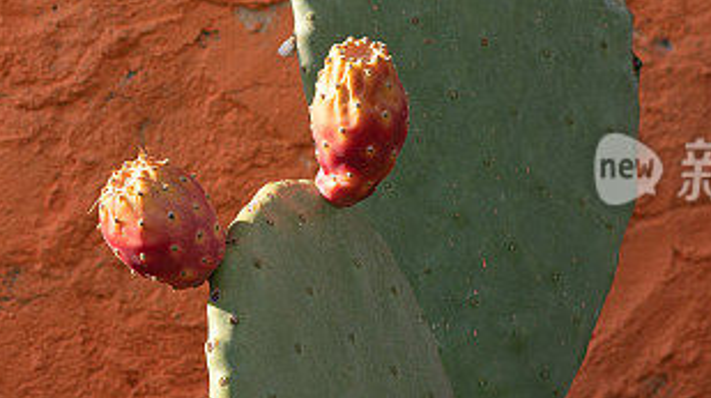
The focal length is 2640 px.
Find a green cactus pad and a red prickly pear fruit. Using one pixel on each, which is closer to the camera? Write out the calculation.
Green cactus pad: pixel (475, 77), depth ≈ 133.7 cm
Red prickly pear fruit: pixel (357, 120), depth ≈ 109.0 cm
Comparison: 109.0 < 133.7
Closer: red prickly pear fruit
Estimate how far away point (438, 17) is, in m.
1.33
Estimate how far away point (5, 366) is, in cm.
172.5
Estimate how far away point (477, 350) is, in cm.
133.7
